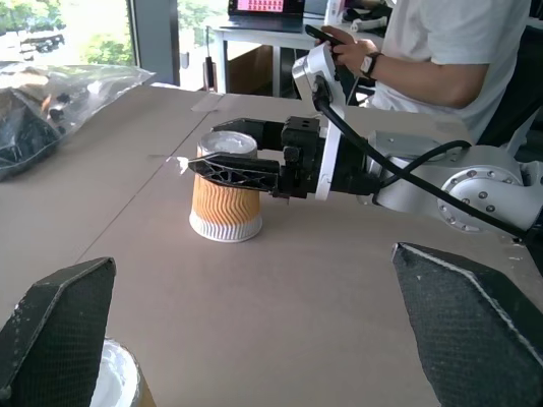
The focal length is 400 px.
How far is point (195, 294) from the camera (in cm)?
32.9
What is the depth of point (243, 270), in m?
0.35
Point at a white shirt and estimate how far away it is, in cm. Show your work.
Location: (446, 46)
Opposite edges: (384, 38), (512, 73)
Apparent size = √((512 - 384)² + (73 - 38)²) = 133 px
Real size ≈ 29.7 cm
Depth = focal length × real size / apparent size = 400 × 29.7 / 133 = 89.3 cm
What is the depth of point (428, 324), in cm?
8.7
